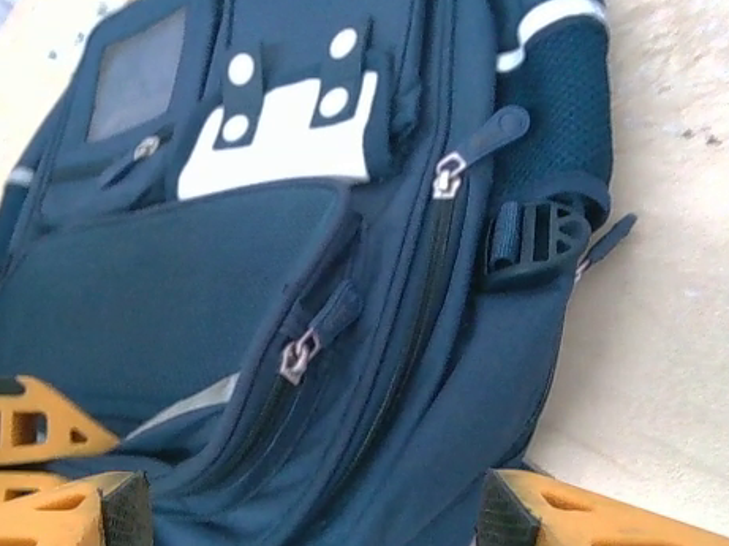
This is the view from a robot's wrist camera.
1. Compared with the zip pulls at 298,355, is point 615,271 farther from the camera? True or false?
True
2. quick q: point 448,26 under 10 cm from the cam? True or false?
False
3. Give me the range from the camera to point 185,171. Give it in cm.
That's 32 cm.
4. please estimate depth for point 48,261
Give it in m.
It's about 0.32 m away.
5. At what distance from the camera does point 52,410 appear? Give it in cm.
Around 19 cm.
